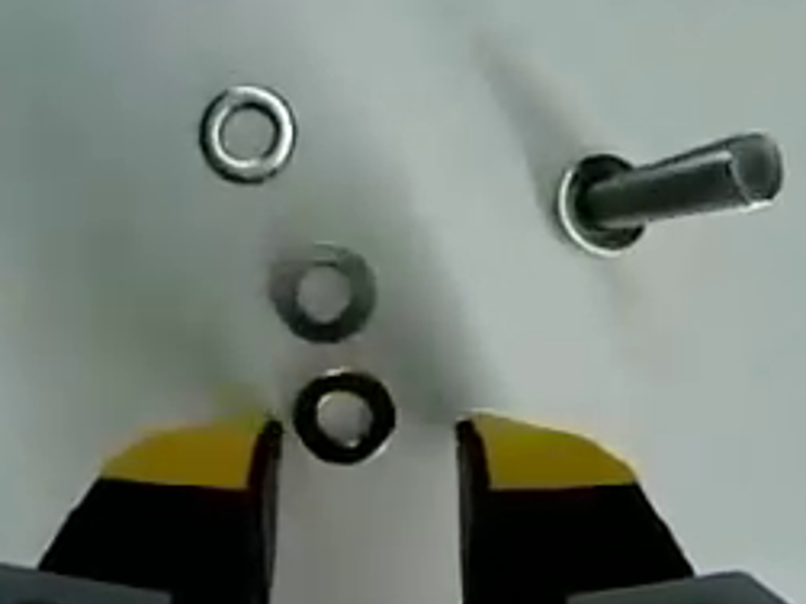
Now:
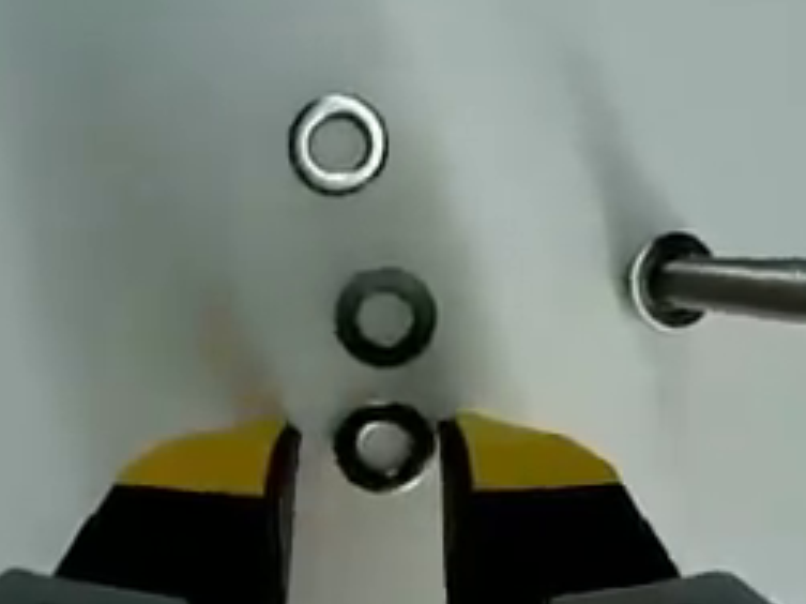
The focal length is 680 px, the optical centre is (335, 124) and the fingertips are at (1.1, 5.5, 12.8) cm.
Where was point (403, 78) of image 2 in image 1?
[303, 58]
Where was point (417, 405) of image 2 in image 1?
[372, 372]
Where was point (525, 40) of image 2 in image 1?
out of view
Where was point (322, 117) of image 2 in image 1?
[229, 109]
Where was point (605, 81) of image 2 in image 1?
[501, 23]
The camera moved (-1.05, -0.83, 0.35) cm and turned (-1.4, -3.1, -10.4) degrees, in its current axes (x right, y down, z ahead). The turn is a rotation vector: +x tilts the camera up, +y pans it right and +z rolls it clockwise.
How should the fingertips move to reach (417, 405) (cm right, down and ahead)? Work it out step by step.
Same point in image 1: (372, 372)
Lens distortion: too large to triangulate
Depth ≈ 12.4 cm
Right of the camera ≈ 1.6 cm
Down from the camera ≈ 5.5 cm
From the fingertips = (right, down, depth) - fingertips = (1.6, 5.5, 12.4) - (1.1, 5.5, 12.8) = (0.5, 0.0, -0.4) cm
Between the fingers? yes
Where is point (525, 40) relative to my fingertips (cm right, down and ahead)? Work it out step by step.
Same point in image 1: out of view, so can't triangulate
Depth ≈ 13.5 cm
Right of the camera = (x - centre x) × depth / focal length = (525 - 335) × 13.5 / 680 = 3.8 cm
Down from the camera = (y - centre y) × depth / focal length = (40 - 124) × 13.5 / 680 = -1.7 cm
From the fingertips = (right, down, depth) - fingertips = (3.8, -1.7, 13.5) - (1.1, 5.5, 12.8) = (2.7, -7.2, 0.7) cm
Between the fingers? no
